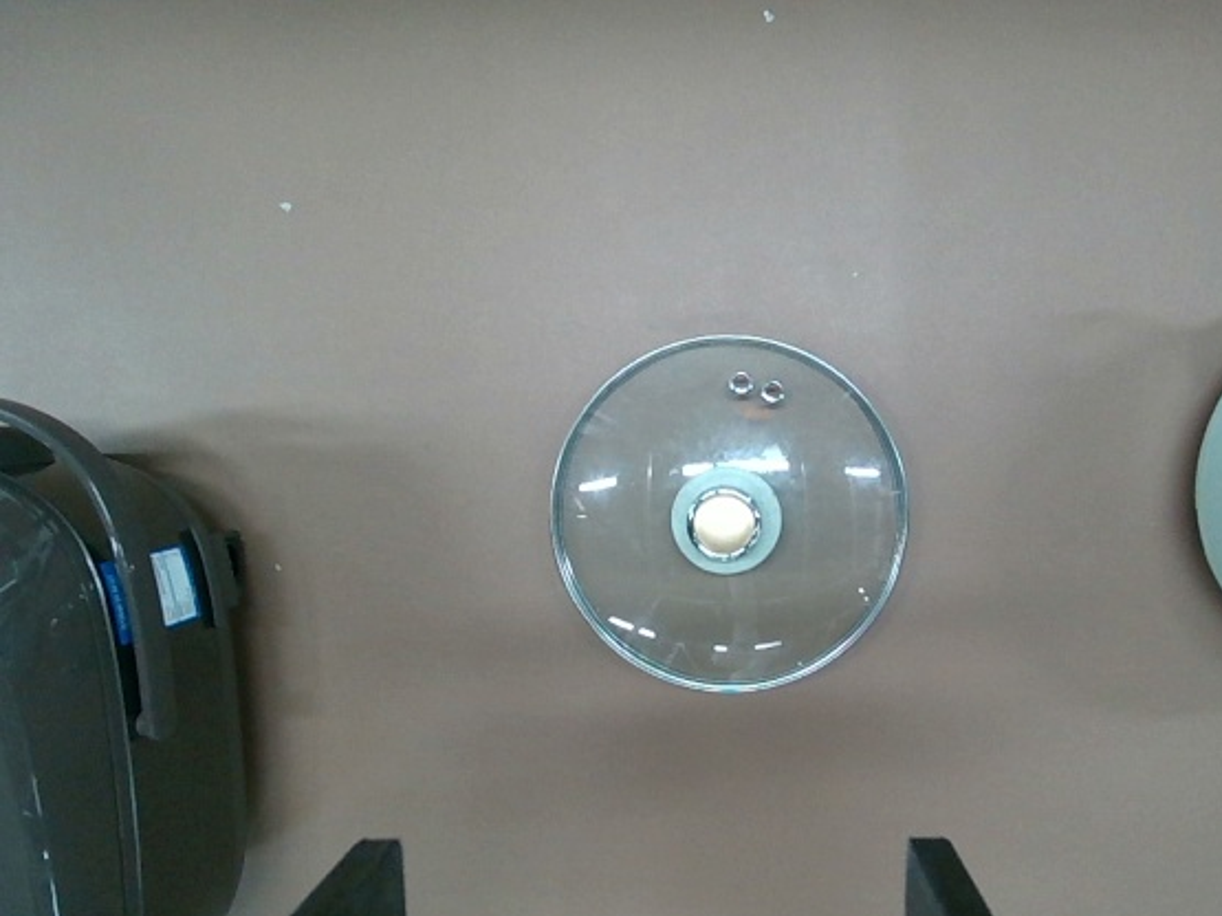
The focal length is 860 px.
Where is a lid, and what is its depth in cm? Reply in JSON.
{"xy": [727, 516], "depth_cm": 51.6}
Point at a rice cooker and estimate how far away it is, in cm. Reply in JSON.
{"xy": [100, 727], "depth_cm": 45.1}
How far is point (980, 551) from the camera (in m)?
0.568
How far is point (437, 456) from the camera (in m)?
0.577
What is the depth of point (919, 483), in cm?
56.5
